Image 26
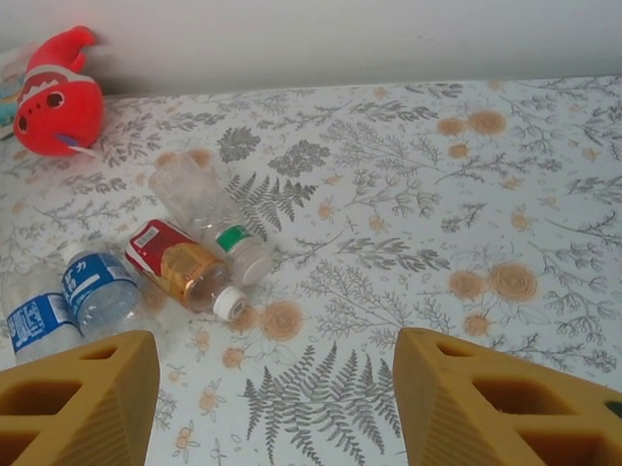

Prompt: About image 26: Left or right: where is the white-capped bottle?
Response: left

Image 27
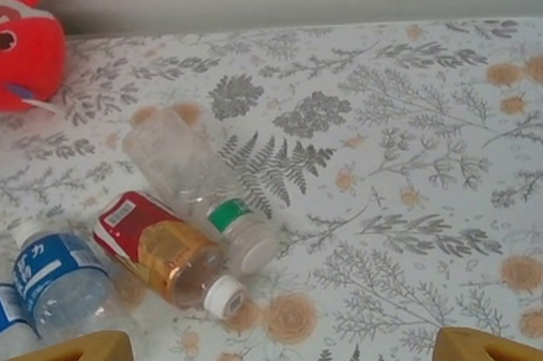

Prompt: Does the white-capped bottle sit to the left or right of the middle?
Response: left

